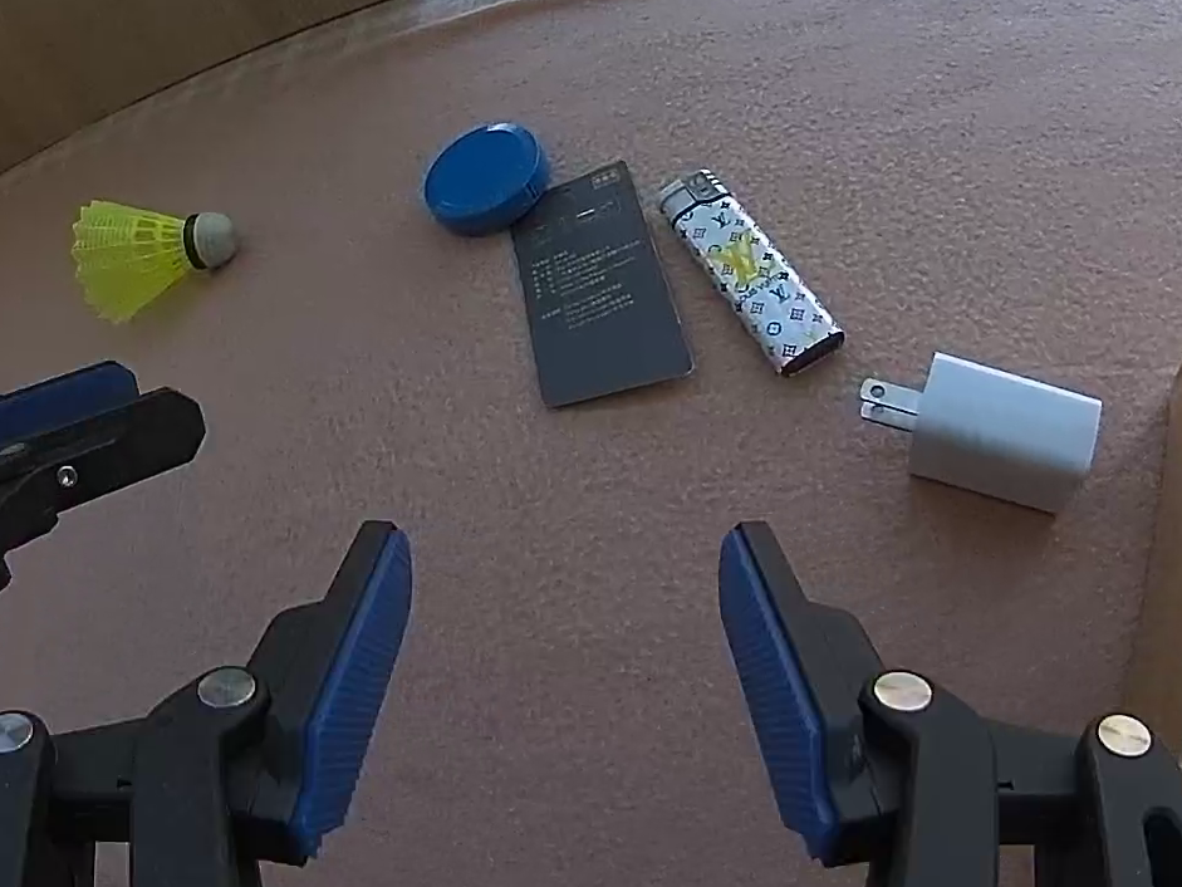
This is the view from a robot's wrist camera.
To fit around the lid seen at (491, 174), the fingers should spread 0.050 m.
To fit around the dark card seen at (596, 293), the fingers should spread 0.049 m.
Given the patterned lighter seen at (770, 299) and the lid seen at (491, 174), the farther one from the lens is the lid.
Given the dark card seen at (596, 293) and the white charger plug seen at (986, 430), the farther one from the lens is the dark card.
